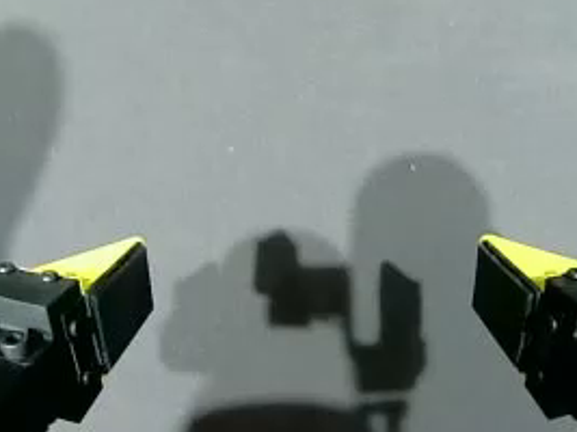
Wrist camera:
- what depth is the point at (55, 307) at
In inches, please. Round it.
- Roughly 3 inches.
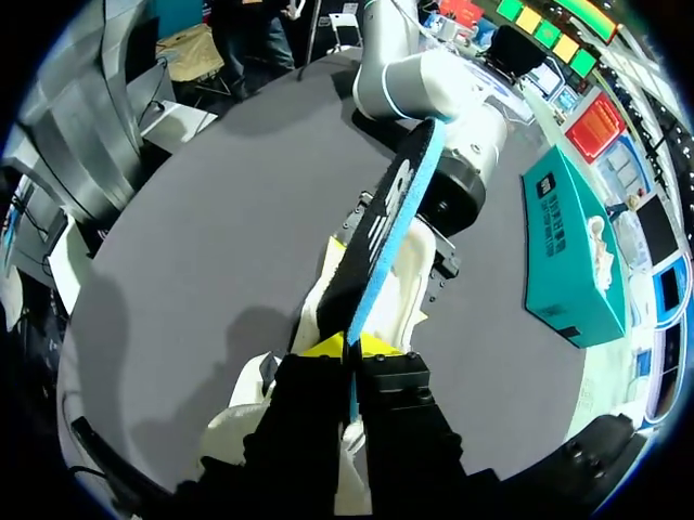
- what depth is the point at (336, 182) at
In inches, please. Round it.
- Roughly 12 inches.
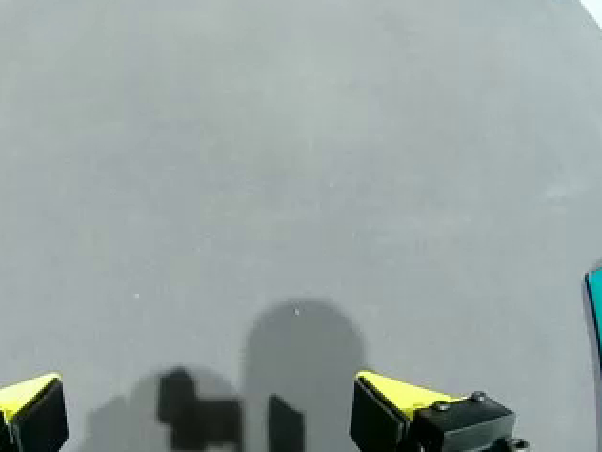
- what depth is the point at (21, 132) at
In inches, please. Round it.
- Roughly 10 inches.
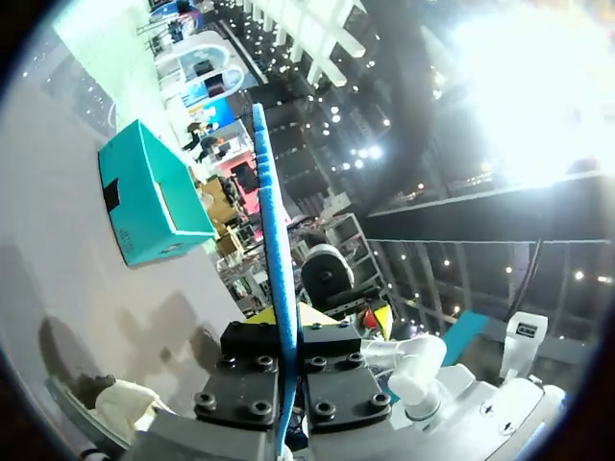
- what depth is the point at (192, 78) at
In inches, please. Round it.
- Roughly 156 inches.
